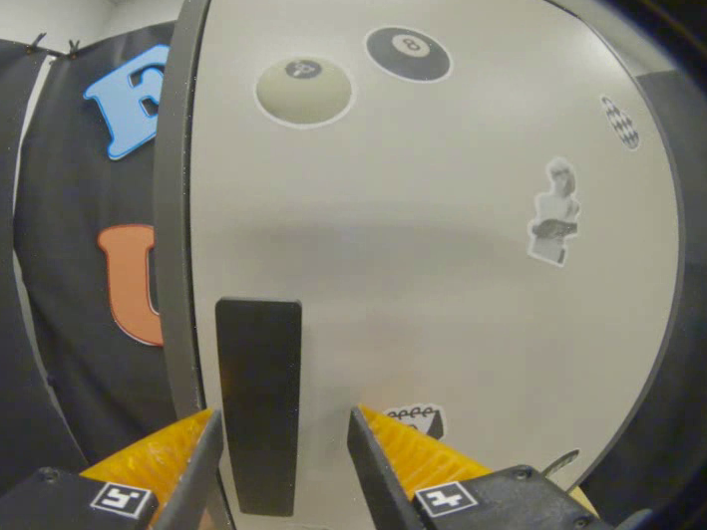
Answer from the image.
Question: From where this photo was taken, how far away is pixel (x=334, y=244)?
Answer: 16 centimetres

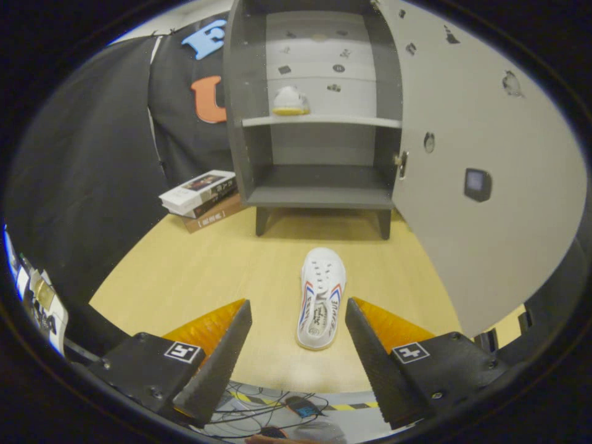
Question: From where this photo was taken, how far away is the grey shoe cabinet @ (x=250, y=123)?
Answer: 38 centimetres

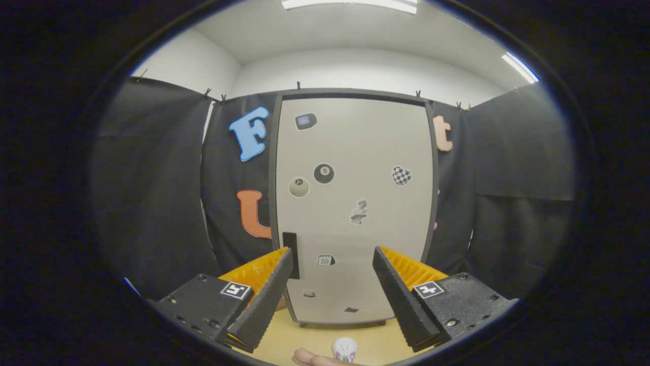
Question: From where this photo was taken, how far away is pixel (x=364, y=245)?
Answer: 34 centimetres

